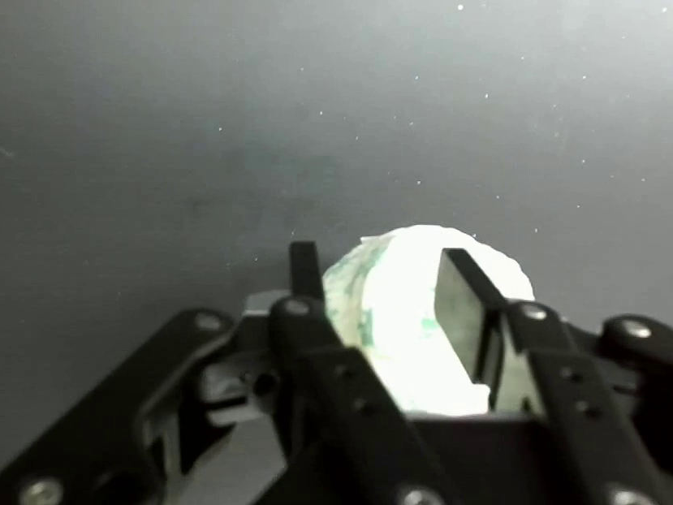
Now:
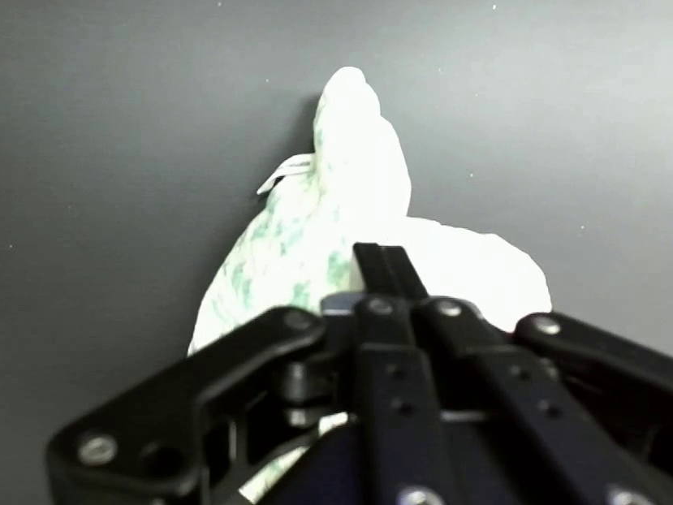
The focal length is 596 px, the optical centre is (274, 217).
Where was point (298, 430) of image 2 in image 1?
on the gripper
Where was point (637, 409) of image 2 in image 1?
on the gripper
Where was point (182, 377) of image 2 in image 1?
on the gripper
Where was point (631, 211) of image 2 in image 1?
out of view
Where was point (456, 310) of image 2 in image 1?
on the gripper
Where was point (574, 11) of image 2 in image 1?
out of view
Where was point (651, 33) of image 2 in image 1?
out of view
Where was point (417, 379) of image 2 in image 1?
on the gripper
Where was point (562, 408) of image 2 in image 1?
on the gripper
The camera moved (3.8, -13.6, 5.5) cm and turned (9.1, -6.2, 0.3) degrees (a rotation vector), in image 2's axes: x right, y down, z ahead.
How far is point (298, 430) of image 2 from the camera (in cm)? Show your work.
Same point in image 1: it moves with the camera, so can't triangulate
Estimated depth ≈ 12.2 cm
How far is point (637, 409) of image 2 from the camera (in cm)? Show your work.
Same point in image 1: it moves with the camera, so can't triangulate
Estimated depth ≈ 10.4 cm
